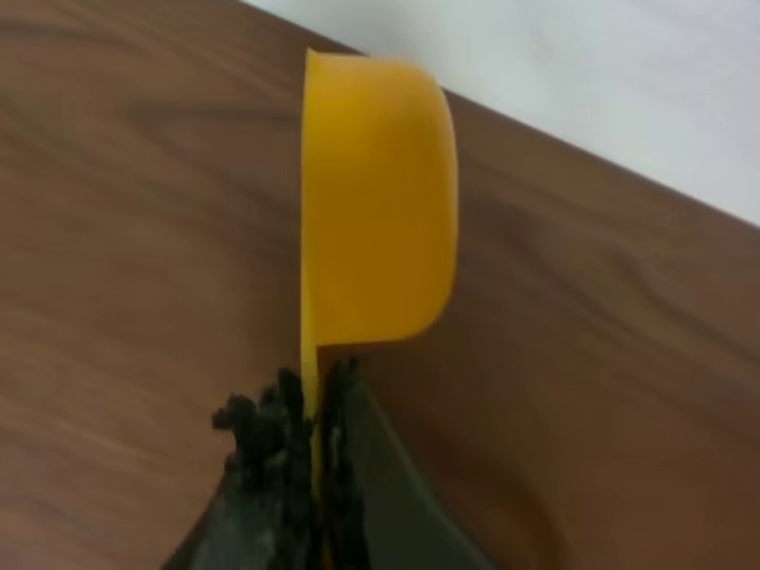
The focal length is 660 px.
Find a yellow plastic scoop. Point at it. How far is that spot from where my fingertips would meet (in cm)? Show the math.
Where the fingertips would meet: pixel (297, 443), depth ≈ 9.5 cm
Yellow plastic scoop: pixel (378, 162), depth ≈ 10.2 cm
Forward = object depth - fingertip depth = 10.2 - 9.5 = 0.7 cm
Right of the fingertips ≈ 1.3 cm
Down from the fingertips ≈ -4.1 cm
Total distance = √(forward² + right² + down²) = √(0.7² + 1.3² + (-4.1)²) = 4.4 cm
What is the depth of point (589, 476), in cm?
33.7
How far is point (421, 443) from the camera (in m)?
0.32
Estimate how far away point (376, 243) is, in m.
0.10
